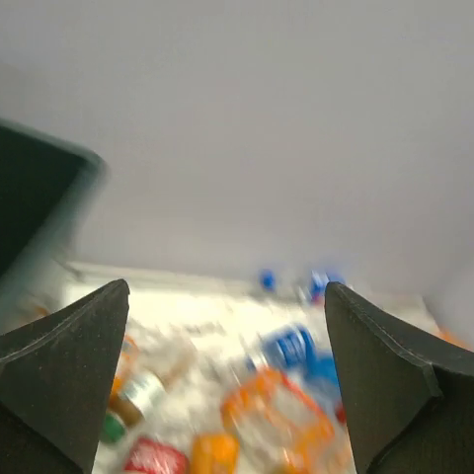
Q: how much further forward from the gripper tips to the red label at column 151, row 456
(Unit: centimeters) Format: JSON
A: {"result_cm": 1.4}
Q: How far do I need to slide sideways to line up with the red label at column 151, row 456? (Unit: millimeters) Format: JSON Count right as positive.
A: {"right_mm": -101}
